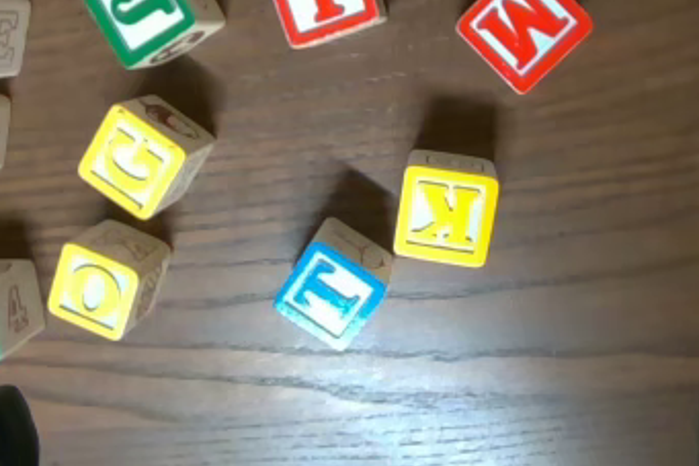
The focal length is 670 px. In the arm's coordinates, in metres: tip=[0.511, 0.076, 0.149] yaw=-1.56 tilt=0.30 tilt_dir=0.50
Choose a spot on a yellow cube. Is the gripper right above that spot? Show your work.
Yellow cube: pixel (150, 146)
Going straight down, the gripper lands at: (408, 225)
Gap right in the image ≈ -0.087 m
Gap up in the image ≈ 0.024 m
Image right, in the arm's axes = (cos(yaw), sin(yaw)) = (cos(-1.56), sin(-1.56)) = (0.011, -1.000)
Image up, in the arm's axes = (-sin(yaw), cos(yaw)) = (1.000, 0.011)
Move = gap right × image right + gap up × image up = -0.087 × (0.011, -1.000) + 0.024 × (1.000, 0.011) = (0.023, 0.087) m
Goal = tip + move = (0.511, 0.076) + (0.023, 0.087) = (0.534, 0.163) m
Distance to move = √(0.023² + 0.087²) = 0.090 m
Lined up (within 0.02 m)? 0.090 ≥ 0.02, so no
